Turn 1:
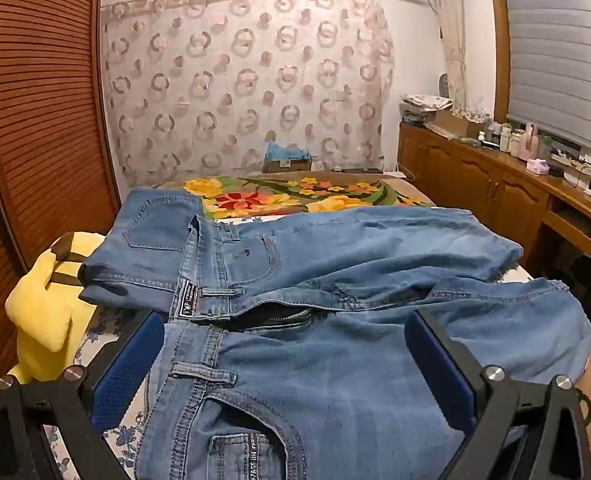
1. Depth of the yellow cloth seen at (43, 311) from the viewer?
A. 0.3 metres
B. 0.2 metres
A.
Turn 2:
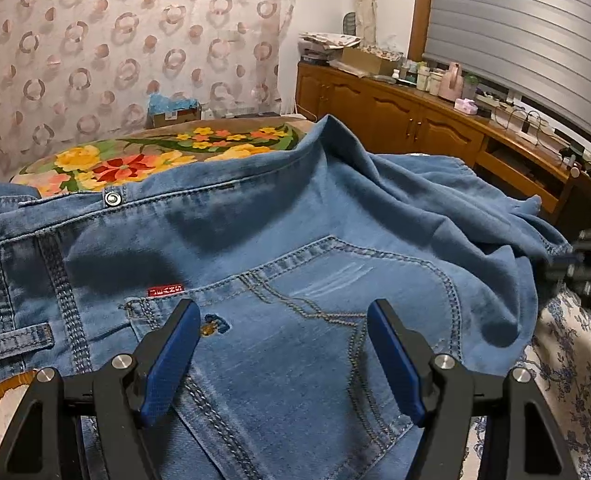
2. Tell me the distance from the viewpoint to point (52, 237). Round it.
0.1 metres
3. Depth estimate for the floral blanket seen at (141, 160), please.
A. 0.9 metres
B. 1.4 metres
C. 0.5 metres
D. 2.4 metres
A.
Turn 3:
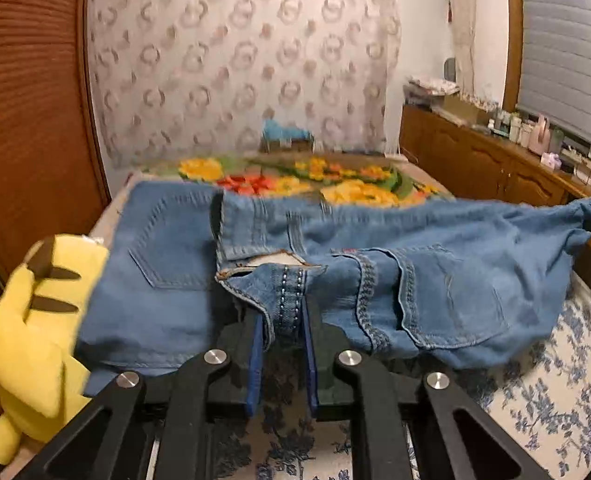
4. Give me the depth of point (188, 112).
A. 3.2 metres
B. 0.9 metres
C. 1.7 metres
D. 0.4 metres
C.
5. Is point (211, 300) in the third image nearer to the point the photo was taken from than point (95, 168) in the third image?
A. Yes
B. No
A.
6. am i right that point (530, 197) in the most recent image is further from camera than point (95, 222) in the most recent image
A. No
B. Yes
B.
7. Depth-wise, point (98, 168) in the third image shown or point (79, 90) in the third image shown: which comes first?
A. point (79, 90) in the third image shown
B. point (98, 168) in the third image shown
A.
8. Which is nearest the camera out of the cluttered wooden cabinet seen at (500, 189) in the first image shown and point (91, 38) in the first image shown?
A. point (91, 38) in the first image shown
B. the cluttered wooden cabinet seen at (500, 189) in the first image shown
A.
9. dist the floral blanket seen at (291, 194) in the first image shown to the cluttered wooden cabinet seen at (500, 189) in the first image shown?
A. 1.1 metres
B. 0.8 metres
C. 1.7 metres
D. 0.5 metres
A.
